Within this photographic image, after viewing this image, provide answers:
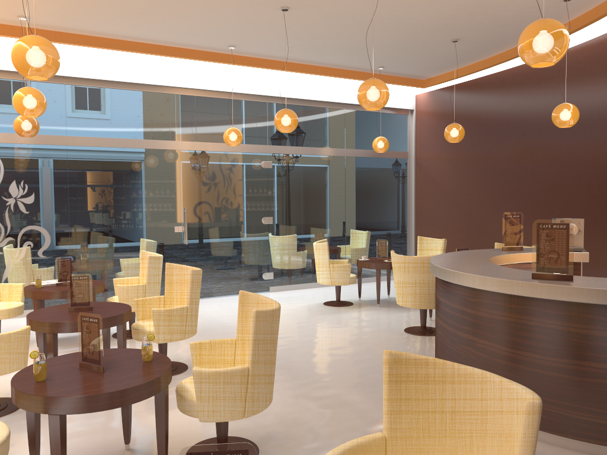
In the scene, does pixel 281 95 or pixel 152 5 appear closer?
pixel 152 5

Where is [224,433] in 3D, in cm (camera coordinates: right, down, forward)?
(-51, 134, 342)

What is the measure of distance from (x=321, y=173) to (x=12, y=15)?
5.45 meters

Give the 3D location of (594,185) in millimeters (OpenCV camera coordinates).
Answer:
(3927, -564, 7100)

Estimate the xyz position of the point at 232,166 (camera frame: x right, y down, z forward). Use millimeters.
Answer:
(-1230, -1046, 9052)

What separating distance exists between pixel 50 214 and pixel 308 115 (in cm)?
470

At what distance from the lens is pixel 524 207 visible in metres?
8.43

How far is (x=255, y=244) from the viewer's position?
9.32 metres

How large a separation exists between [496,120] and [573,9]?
2591 mm

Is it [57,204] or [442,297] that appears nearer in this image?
[442,297]

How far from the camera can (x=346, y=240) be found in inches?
403

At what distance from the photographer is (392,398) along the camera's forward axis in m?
2.21

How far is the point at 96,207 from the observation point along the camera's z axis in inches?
316

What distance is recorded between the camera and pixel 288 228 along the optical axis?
9629mm

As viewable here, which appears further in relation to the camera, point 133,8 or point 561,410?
point 133,8

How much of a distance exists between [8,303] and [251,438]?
4095 mm

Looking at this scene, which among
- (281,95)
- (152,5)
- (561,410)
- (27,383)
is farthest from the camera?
(281,95)

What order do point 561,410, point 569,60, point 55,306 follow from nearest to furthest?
point 561,410 < point 55,306 < point 569,60

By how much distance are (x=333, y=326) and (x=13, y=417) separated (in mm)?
3866

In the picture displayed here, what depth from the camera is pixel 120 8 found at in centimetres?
637

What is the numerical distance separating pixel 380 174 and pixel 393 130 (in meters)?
0.96

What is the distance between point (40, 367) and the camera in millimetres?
2869

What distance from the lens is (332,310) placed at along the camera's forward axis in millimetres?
7886
